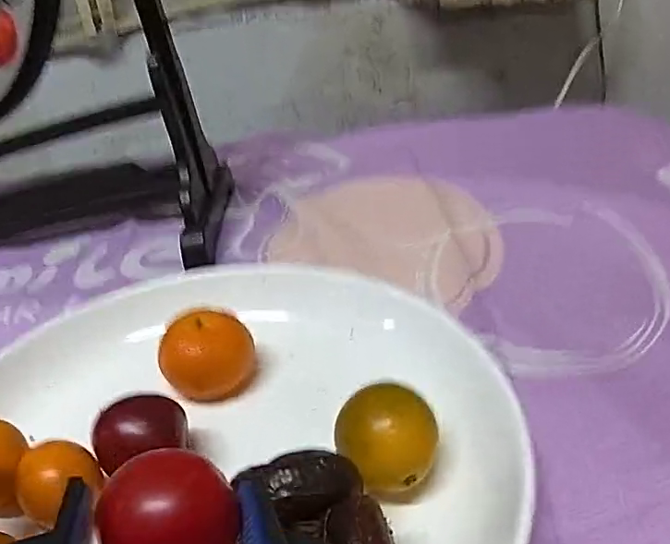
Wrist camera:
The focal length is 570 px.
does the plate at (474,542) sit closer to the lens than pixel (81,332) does yes
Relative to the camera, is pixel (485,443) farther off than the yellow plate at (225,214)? no yellow plate visible
